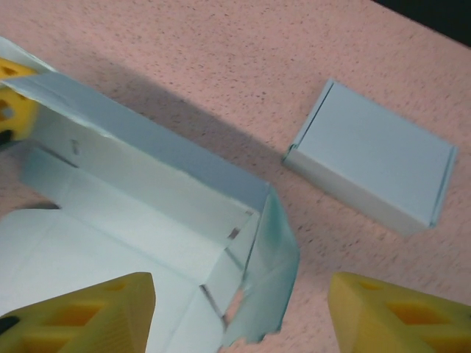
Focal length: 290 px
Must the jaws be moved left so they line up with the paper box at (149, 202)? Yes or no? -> yes
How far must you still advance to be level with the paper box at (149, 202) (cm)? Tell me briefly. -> Roughly 16.7 cm ahead of the tips.
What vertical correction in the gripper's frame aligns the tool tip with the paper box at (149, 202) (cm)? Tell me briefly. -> It's 6.8 cm down in the gripper's frame.
